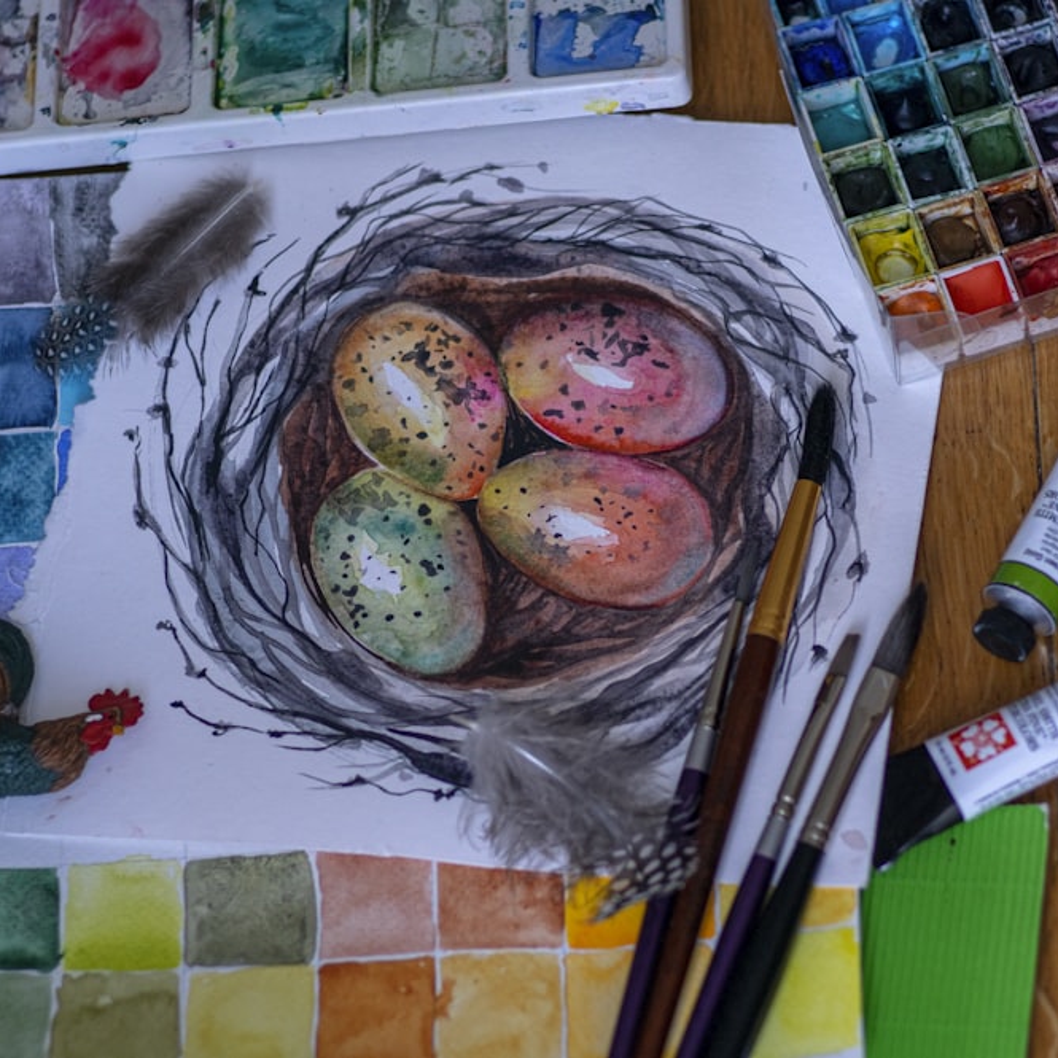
1. How wide is the small feather at (556, 789), so I know how far to open the claw in cm?
Best guess: 3.2 centimeters.
2. Please report the distance between the lens and the small feather at (556, 789). Report lengths in cm.
The small feather at (556, 789) sits about 46.5 centimeters away.
